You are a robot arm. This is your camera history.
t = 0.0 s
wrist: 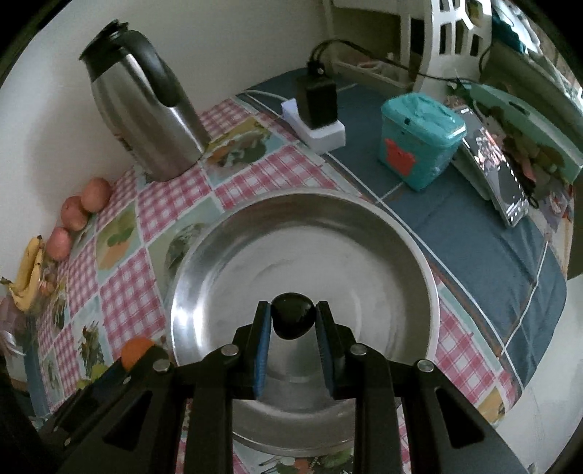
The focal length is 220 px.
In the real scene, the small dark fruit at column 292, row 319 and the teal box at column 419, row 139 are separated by 18.9 cm, point to point.
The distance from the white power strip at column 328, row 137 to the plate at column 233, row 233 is 16.5 cm.
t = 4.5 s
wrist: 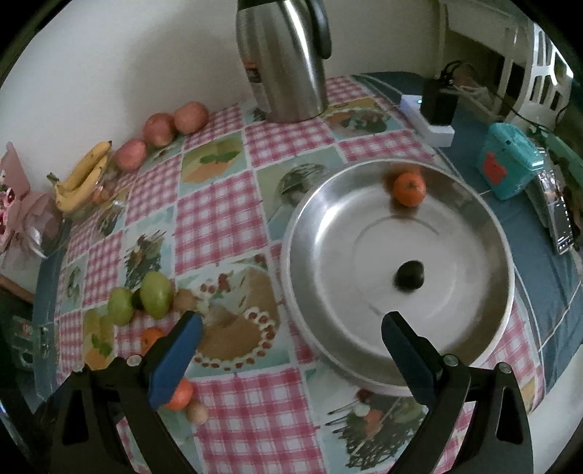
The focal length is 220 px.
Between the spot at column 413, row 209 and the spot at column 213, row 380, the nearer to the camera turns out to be the spot at column 213, row 380.
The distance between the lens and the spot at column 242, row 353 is 19.6 cm.
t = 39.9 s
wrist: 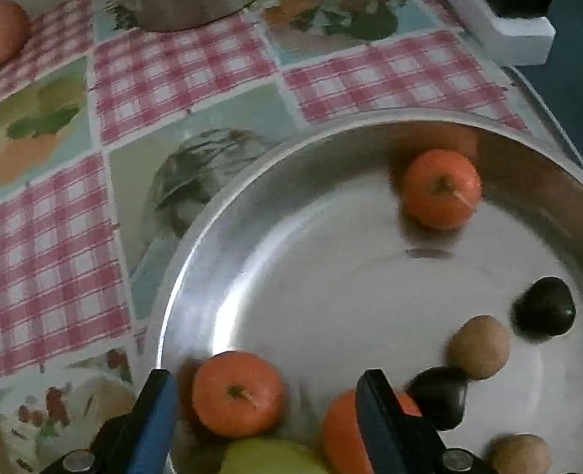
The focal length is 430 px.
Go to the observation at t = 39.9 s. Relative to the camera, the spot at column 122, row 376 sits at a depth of 19.4 cm.
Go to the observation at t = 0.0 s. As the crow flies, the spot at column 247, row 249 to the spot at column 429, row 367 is 19.7 cm.
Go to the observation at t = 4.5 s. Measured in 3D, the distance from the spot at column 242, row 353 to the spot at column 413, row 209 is 23.6 cm.
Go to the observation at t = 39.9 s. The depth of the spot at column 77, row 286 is 21.7 cm.
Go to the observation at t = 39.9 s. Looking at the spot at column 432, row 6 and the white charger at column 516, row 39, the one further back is the spot at column 432, row 6.
